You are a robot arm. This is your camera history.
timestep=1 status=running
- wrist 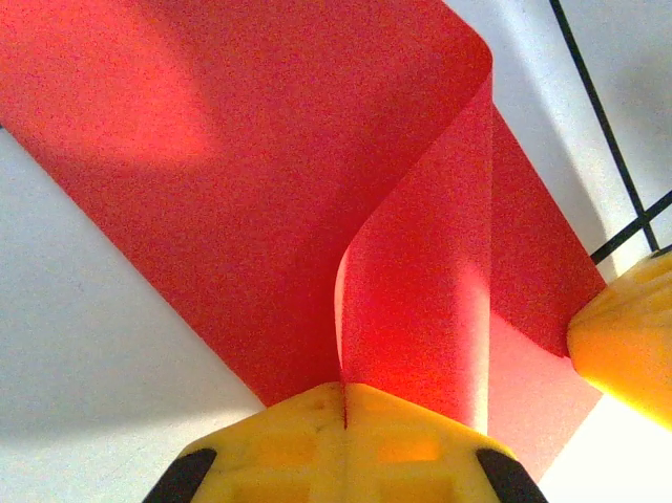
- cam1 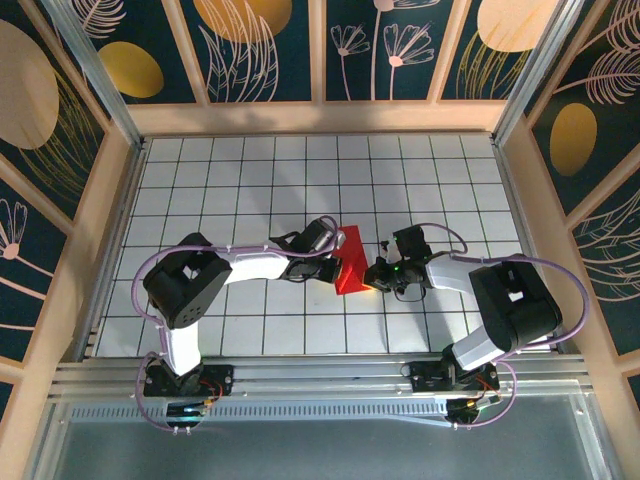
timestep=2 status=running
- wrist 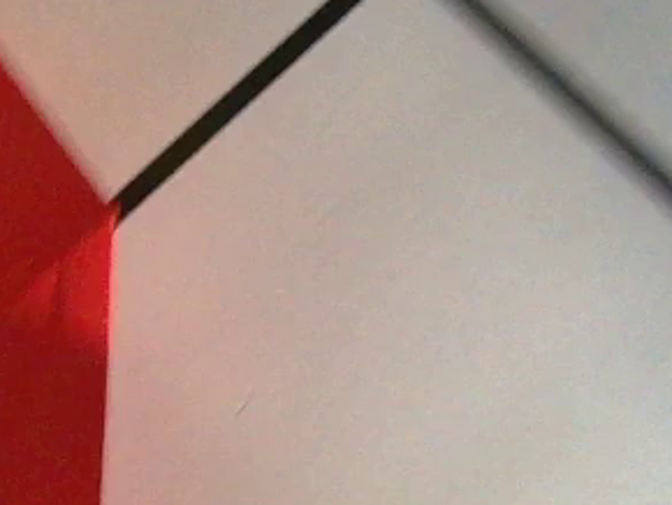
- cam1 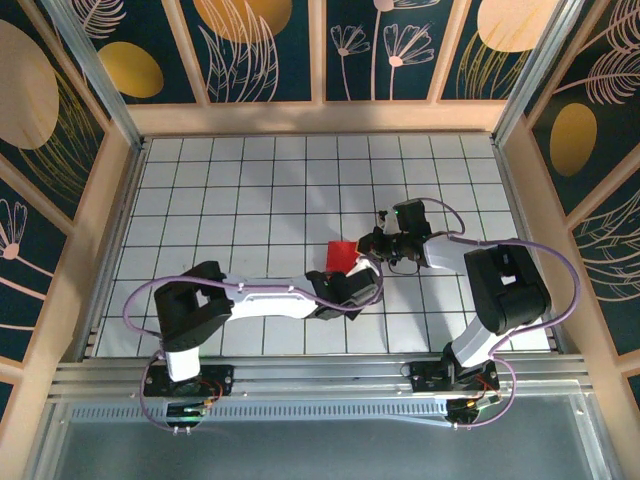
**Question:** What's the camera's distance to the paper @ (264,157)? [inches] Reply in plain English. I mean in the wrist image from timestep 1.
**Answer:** 3.7 in or so.

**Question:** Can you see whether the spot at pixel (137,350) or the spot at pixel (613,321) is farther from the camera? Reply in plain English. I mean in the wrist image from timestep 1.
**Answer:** I think the spot at pixel (613,321).

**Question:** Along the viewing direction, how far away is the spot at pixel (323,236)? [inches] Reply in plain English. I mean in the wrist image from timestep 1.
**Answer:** I'd estimate 3.8 in.

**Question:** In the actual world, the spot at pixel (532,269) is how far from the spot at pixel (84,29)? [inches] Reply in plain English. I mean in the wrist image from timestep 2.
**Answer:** Around 3.0 in, point to point.

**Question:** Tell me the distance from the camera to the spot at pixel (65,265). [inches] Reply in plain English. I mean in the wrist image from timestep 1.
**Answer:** It's 3.2 in away.

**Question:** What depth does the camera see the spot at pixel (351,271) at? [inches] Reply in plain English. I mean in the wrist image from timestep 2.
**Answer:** It's 5.3 in away.

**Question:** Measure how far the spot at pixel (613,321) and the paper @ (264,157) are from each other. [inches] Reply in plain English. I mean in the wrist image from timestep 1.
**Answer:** It's about 3.9 in.

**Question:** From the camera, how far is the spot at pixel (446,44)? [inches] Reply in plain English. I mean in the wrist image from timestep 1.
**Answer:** Somewhere near 4.3 in.

